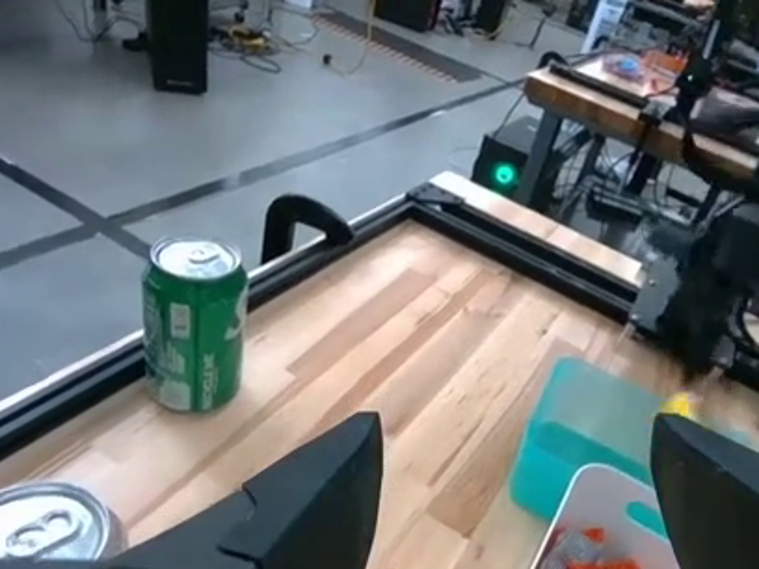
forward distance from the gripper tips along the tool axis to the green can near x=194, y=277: 0.27 m.
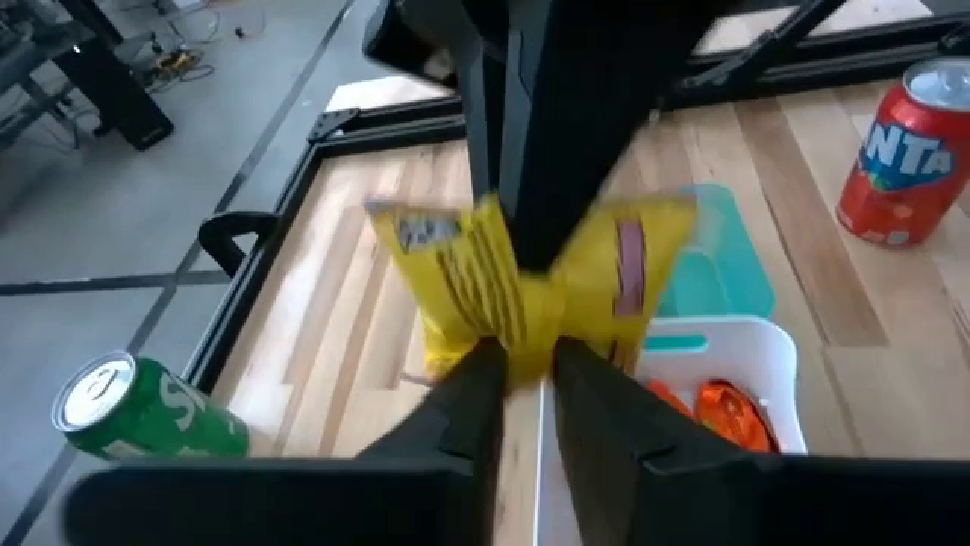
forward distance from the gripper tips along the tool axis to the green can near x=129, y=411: 0.16 m.
